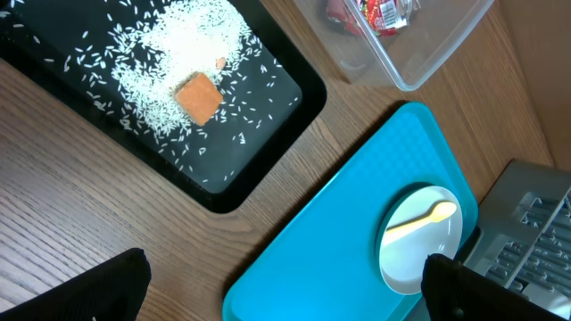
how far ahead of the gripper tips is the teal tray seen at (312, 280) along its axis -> 227 mm
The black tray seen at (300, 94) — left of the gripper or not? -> no
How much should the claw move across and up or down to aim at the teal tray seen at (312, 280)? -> right: 38 mm / down: 264 mm
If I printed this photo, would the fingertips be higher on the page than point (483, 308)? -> yes
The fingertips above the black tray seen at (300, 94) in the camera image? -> no
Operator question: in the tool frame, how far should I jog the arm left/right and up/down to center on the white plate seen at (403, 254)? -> right: 194 mm / down: 277 mm
